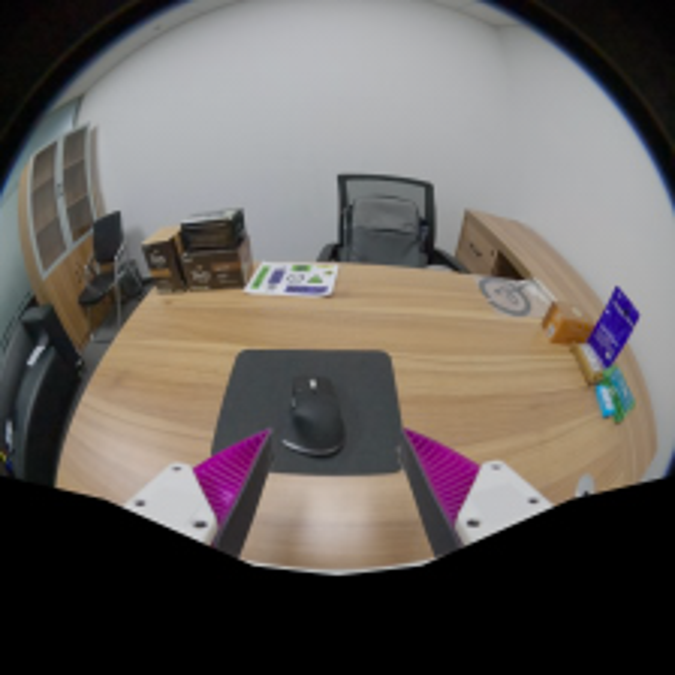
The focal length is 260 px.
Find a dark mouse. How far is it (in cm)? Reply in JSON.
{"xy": [314, 426], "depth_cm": 30.0}
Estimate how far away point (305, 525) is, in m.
0.243
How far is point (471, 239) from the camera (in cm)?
115.6
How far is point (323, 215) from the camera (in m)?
1.592
